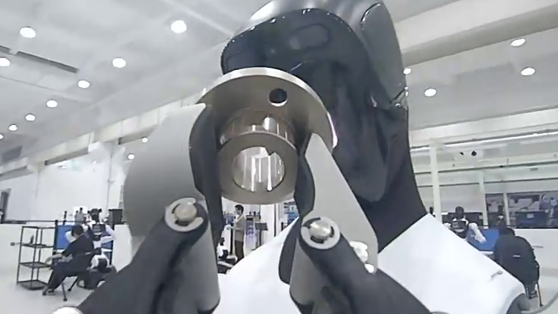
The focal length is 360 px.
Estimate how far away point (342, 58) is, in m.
0.305
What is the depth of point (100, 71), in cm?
723.6
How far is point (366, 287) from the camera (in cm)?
7.7
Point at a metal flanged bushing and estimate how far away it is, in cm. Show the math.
Position in the image: (267, 113)
Edge pixels: (253, 68), (287, 198)
Size in the image = √((287 − 253)² + (198 − 68)²) = 134 px
Actual size ≈ 5.2 cm
Distance from the camera = focal length × actual size ÷ size in the image = 360 × 5.2 ÷ 134 = 14.0 cm
